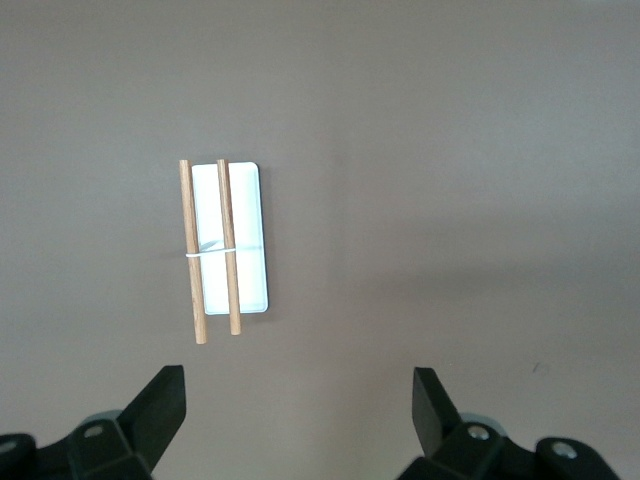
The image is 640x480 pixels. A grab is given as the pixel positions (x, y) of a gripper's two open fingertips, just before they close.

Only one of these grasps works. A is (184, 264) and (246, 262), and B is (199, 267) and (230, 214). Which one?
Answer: A

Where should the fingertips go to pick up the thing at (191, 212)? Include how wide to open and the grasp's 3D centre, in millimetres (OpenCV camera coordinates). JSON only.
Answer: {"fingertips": [[211, 238], [216, 263]], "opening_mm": 36, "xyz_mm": [-152, 10, 539]}

